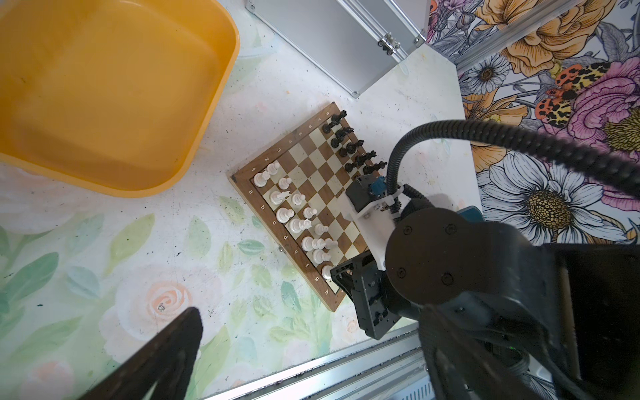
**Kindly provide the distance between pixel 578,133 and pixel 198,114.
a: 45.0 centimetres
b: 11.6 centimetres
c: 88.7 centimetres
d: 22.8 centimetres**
c

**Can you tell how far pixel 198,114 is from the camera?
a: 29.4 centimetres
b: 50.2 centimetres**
a

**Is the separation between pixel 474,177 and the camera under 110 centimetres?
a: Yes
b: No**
a

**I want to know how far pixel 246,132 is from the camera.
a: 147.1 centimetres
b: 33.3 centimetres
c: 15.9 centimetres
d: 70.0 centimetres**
b

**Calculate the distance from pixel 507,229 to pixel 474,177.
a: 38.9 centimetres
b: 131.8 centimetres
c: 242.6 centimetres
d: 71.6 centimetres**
d

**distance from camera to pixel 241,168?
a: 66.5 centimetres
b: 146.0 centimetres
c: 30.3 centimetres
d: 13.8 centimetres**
c

